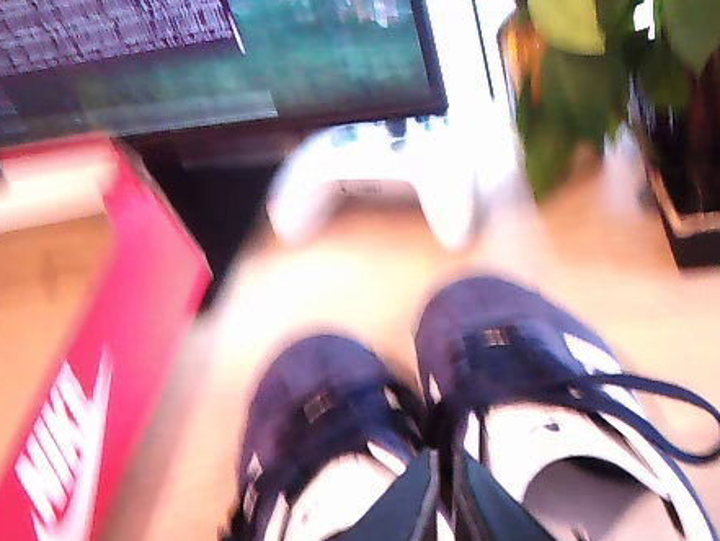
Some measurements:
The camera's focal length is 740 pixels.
The distance separating the white swoosh @ [69, 540] and point [608, 460] is roughly 250 mm.
Comparing how far point [568, 162] and point [263, 7] are from the camera, the nearer is point [263, 7].
The picture puts the white swoosh @ [69, 540] at a depth of 356 mm.
Point [371, 31] appears at a camera distance of 394 mm.
The estimated depth of point [608, 460] from the camera is 270 mm.
Between point [185, 311] and point [363, 487], the one more in the foreground is point [363, 487].
The camera's distance to point [320, 10] comes out to 393 mm.
The Euclidean distance from point [185, 311] to point [371, 31] measures 195 mm.
